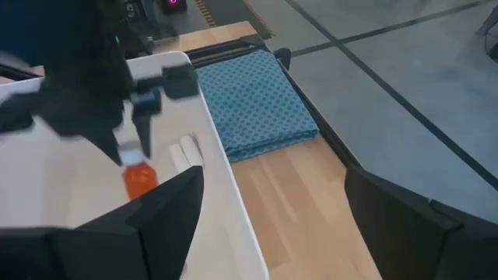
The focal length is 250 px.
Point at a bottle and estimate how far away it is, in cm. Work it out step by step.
Position in the image: (138, 174)
Opposite edges: (123, 173), (149, 165)
Apparent size = sqrt((149 - 123)**2 + (173 - 165)**2) = 27 px
Actual size ~ 3.3 cm
Depth = focal length * actual size / apparent size = 250 * 3.3 / 27 = 30.6 cm
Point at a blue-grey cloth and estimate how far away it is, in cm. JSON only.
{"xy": [261, 117], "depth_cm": 56.4}
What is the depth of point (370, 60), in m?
2.266
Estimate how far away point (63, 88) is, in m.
0.204
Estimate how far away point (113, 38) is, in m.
0.207
